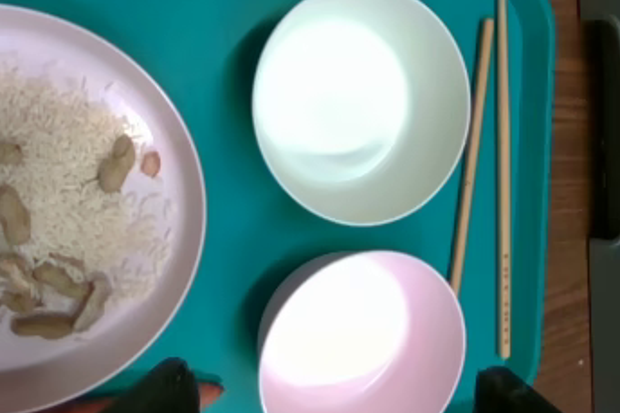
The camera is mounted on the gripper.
Measured sideways from the fingers, the position of the white bowl seen at column 361, row 101 is 0.6 in to the right.
The approach depth from the fingertips to the shiny pinkish bowl seen at column 361, row 330 is about 8.2 in.
The lateral correction needed for the shiny pinkish bowl seen at column 361, row 330 is to the right.
